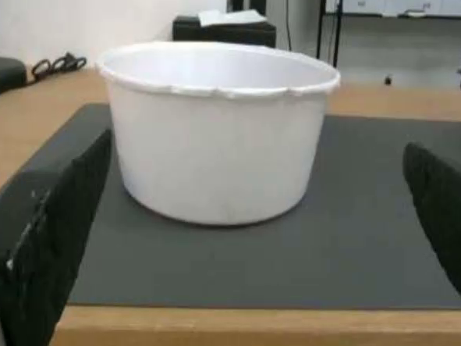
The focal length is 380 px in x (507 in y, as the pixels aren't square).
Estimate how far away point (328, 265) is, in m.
0.304
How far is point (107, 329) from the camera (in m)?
0.249
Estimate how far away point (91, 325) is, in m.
0.248
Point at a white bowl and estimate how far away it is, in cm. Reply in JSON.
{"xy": [217, 130], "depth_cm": 28.9}
